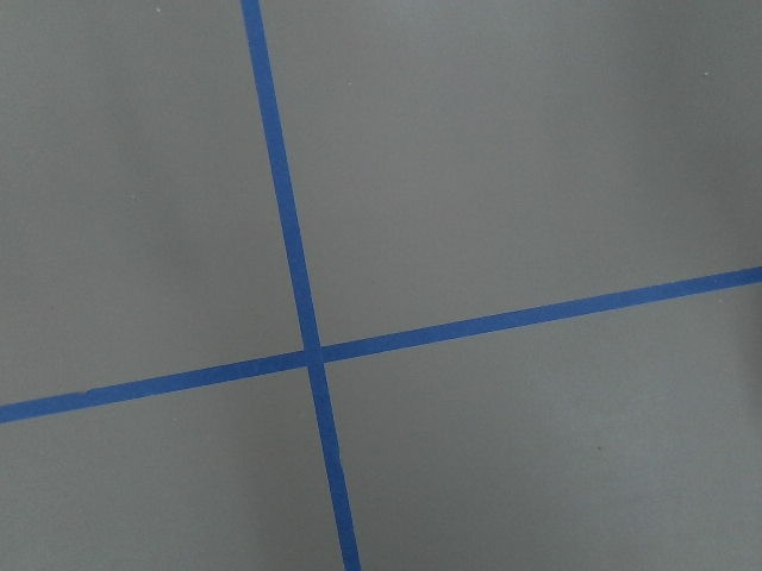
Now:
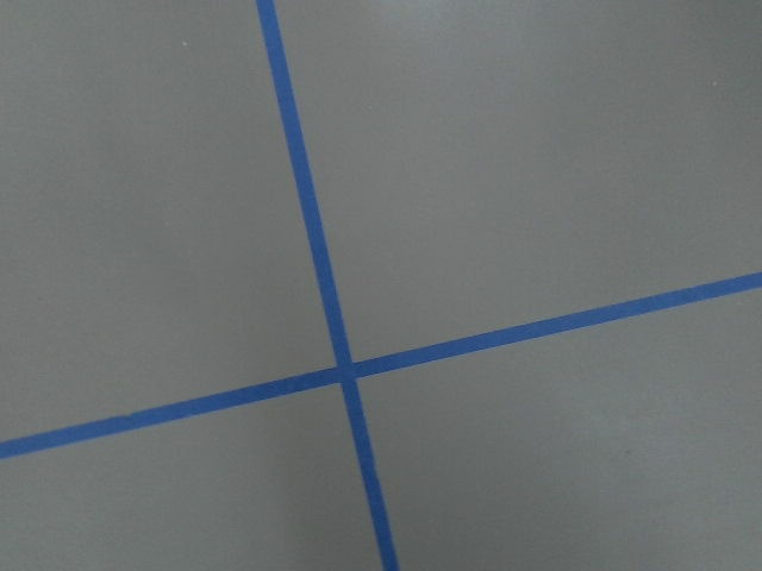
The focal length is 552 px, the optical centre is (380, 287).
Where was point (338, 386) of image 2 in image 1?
[305, 369]
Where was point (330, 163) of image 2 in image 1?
[304, 138]
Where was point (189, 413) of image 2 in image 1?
[149, 392]
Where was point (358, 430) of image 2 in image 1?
[324, 416]
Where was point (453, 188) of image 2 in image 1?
[431, 170]
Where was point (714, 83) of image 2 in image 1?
[706, 73]
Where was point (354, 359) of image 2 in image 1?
[322, 343]
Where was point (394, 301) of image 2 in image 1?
[366, 285]
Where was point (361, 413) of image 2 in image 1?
[327, 399]
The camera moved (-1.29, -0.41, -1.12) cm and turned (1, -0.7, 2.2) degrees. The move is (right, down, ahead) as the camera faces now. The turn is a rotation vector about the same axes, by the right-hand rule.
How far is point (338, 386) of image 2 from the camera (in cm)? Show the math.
Same point in image 1: (305, 369)
Lens distortion: small
With the camera's turn undone = (305, 369) rotated by (-1, 0.7, -2.2) degrees = (315, 381)
Shift in x = 315 - 338 = -23 px
Pixels from centre = 315 - 380 = -65 px
Depth = (focal length * move right - pixels from centre * move ahead) / shift = (552 * (-1.29) - (-65) * (-1.12)) / (-23) = (-712.08 - 72.8) / (-23) = -784.88 / (-23) = 34.1 cm
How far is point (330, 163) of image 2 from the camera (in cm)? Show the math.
Same point in image 1: (304, 138)
Lens distortion: small
With the camera's turn undone = (304, 138) rotated by (-1, 0.7, -2.2) degrees = (306, 151)
Shift in x = 306 - 330 = -24 px
Pixels from centre = 306 - 380 = -74 px
Depth = (focal length * move right - pixels from centre * move ahead) / shift = (552 * (-1.29) - (-74) * (-1.12)) / (-24) = (-712.08 - 82.88) / (-24) = -794.96 / (-24) = 33.1 cm
